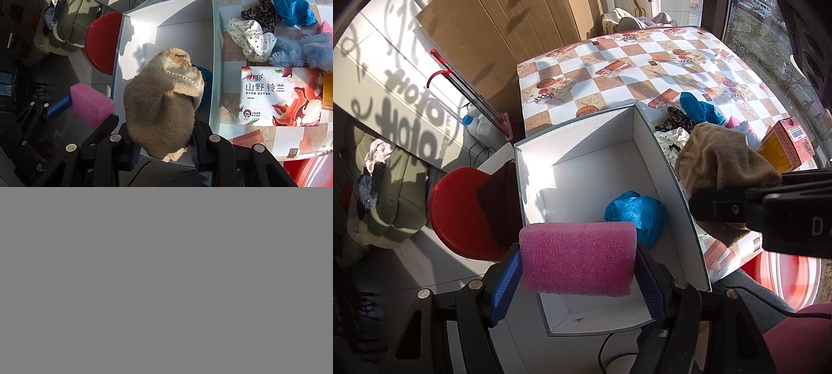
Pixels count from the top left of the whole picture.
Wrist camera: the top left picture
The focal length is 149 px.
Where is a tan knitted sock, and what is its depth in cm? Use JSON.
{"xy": [163, 102], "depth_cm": 8.0}
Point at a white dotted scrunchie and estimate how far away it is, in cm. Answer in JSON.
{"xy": [249, 40], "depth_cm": 20.0}
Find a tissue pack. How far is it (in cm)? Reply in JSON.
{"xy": [281, 97], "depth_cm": 16.8}
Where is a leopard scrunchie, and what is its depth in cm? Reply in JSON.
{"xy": [261, 15], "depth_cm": 23.4}
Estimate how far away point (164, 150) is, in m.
0.07
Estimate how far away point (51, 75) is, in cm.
226.0
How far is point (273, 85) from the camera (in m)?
0.18
